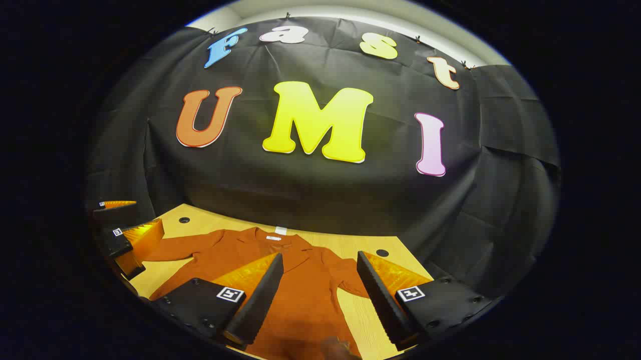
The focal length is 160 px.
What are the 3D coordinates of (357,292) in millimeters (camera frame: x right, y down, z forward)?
(96, 333, 332)

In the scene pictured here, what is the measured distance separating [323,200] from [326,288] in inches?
13.52

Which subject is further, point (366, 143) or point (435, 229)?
point (435, 229)

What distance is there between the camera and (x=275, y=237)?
550 millimetres

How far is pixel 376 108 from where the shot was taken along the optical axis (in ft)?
1.688

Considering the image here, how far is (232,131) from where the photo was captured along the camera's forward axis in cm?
48.6

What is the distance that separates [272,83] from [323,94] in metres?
0.204

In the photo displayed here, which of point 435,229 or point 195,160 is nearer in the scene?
point 195,160

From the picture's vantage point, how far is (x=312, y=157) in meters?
0.527

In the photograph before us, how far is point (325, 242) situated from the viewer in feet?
1.929

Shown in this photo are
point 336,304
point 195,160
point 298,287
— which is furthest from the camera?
point 195,160

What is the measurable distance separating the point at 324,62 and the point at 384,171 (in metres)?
0.560

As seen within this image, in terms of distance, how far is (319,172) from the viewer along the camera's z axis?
54.0 centimetres

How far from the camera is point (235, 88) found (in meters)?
0.457

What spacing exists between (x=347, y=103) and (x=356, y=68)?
0.228 m

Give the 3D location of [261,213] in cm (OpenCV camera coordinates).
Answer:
(-24.3, 13.4, 60.7)

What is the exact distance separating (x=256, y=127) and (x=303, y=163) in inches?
8.67

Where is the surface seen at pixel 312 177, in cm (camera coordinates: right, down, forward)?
(-3.1, -2.6, 54.3)

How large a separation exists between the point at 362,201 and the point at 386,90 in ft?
1.715

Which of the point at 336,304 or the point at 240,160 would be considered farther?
the point at 240,160

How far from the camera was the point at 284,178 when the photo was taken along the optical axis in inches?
21.25

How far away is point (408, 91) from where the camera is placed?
0.523 meters

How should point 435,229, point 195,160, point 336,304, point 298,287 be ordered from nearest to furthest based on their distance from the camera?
point 336,304
point 298,287
point 195,160
point 435,229
